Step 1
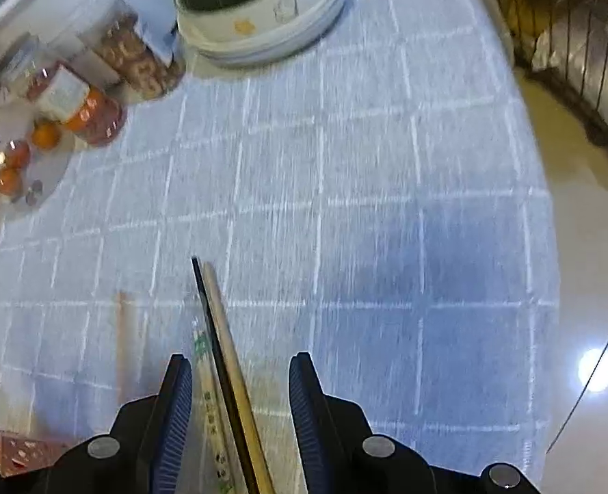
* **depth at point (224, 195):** 12.9 inches
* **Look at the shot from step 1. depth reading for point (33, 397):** 13.1 inches
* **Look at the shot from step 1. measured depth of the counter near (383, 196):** 11.1 inches
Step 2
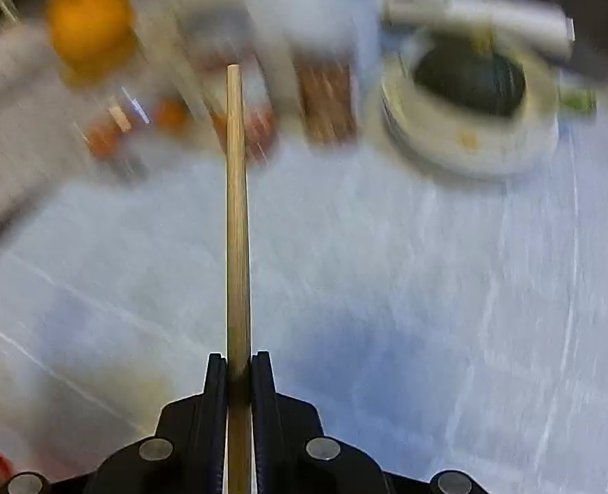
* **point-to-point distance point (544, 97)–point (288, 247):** 10.3 inches
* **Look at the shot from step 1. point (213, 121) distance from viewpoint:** 14.2 inches
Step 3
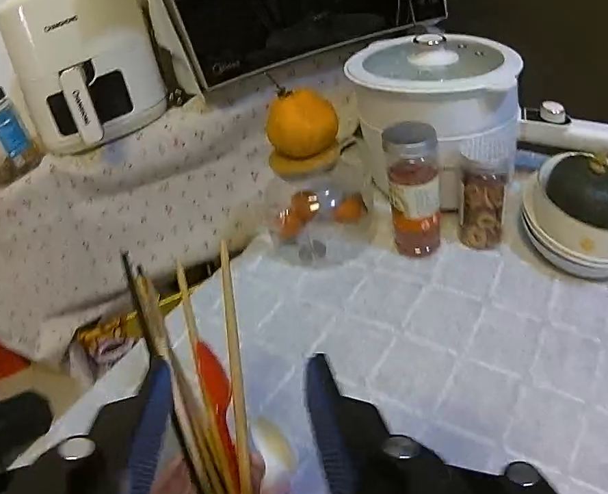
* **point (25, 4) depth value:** 17.4 inches
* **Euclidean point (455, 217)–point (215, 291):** 12.6 inches
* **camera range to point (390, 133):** 16.4 inches
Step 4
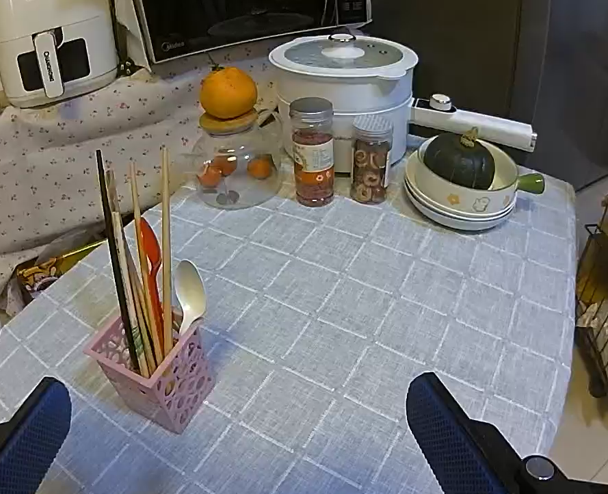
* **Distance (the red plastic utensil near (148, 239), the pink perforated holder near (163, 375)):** 4.4 inches
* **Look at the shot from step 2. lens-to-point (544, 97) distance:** 12.2 inches
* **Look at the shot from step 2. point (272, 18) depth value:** 12.9 inches
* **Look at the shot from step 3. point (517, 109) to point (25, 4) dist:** 27.1 inches
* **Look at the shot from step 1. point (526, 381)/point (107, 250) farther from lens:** Point (107, 250)
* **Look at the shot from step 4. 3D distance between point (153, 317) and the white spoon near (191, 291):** 1.9 inches
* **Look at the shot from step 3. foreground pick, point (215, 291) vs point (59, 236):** Point (215, 291)
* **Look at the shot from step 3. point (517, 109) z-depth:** 18.1 inches
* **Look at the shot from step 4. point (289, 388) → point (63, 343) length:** 10.6 inches
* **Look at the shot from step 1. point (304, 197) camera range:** 11.9 inches
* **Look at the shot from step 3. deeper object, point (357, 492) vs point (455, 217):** Point (455, 217)
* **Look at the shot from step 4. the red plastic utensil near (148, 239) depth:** 13.1 inches
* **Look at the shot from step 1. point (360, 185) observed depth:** 11.4 inches
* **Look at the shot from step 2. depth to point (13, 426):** 10.4 inches
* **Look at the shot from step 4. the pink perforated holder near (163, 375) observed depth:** 11.8 inches
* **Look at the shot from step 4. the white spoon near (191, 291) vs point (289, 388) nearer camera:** The white spoon near (191, 291)
